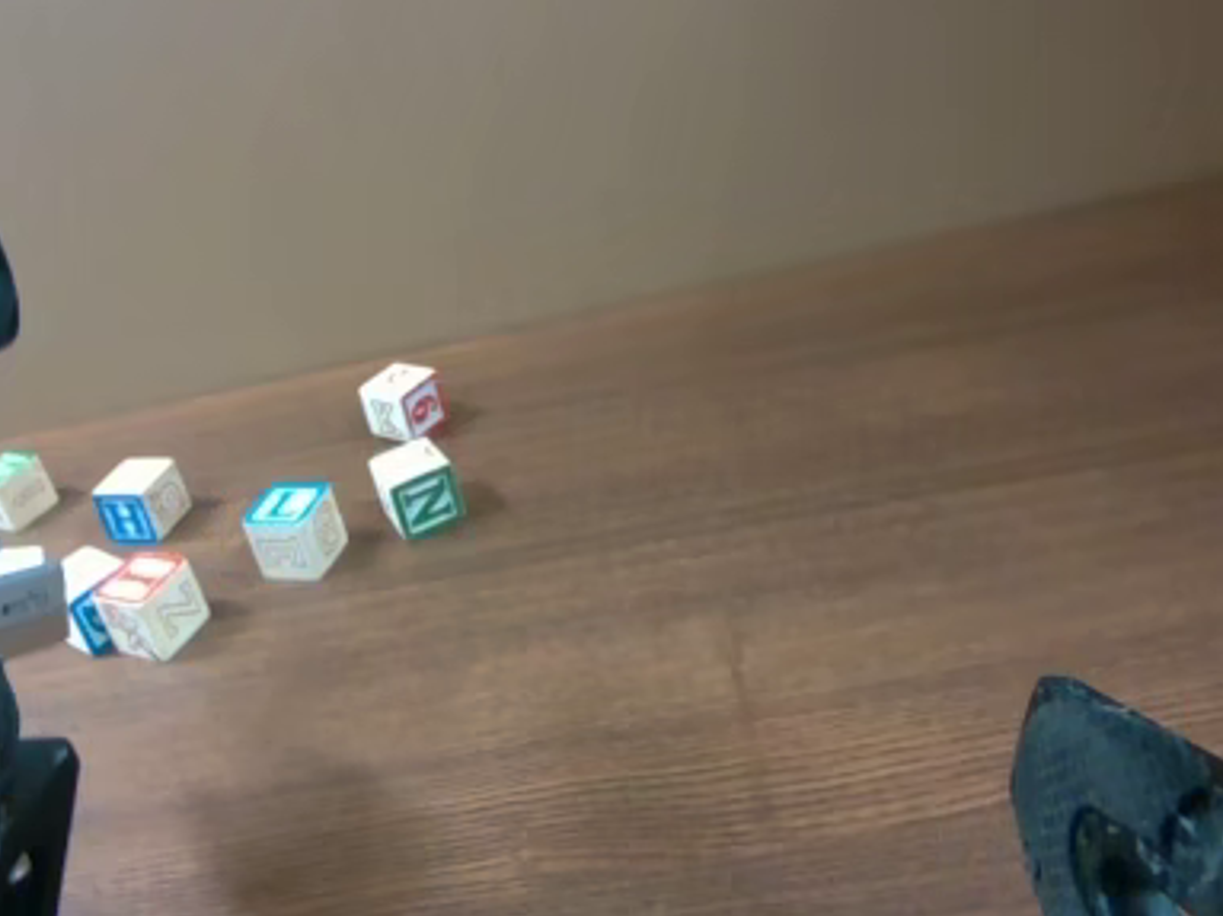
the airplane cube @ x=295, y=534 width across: 39mm.
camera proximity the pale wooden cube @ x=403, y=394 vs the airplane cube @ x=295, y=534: The airplane cube.
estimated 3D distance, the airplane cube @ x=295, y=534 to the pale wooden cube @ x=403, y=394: 111mm.
